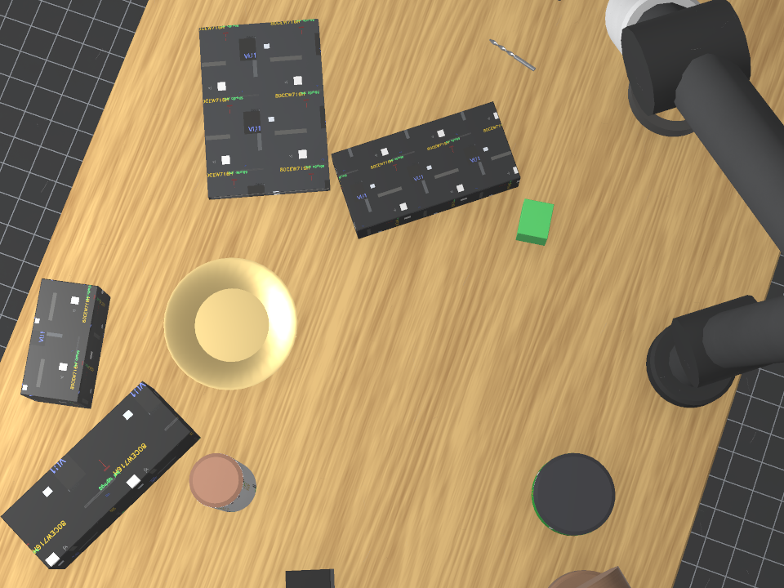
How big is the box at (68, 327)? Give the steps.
Actual size ≈ 12.6 cm
Endpoints: (55, 403), (76, 284)
Size in the image = √((76 - 55)² + (403 - 284)²) = 121 px
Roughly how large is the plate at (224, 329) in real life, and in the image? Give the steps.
Actual size ≈ 14.3 cm
Endpoints: (183, 371), (278, 276)
Size in the image = √((278 - 183)² + (371 - 276)²) = 134 px
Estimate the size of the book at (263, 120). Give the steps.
Actual size ≈ 19.7 cm
Endpoints: (257, 22), (269, 194)
Size in the image = √((269 - 257)² + (194 - 22)²) = 172 px
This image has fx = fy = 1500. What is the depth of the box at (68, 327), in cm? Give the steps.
Depth = focal length × actual size / size in the image = 1500 × 12.6 / 121 = 156.2 cm
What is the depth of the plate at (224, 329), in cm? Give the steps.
Depth = focal length × actual size / size in the image = 1500 × 14.3 / 134 = 160.1 cm
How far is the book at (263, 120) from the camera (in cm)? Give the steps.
Depth = focal length × actual size / size in the image = 1500 × 19.7 / 172 = 171.8 cm
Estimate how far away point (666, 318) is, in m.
1.614
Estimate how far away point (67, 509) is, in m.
1.514
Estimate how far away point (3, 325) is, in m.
2.286
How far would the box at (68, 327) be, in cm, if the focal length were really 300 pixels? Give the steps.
Depth = focal length × actual size / size in the image = 300 × 12.6 / 121 = 31.2 cm
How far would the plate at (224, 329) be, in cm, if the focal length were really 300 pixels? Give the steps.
Depth = focal length × actual size / size in the image = 300 × 14.3 / 134 = 32.0 cm
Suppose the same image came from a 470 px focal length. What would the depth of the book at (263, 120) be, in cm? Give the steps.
Depth = focal length × actual size / size in the image = 470 × 19.7 / 172 = 53.8 cm
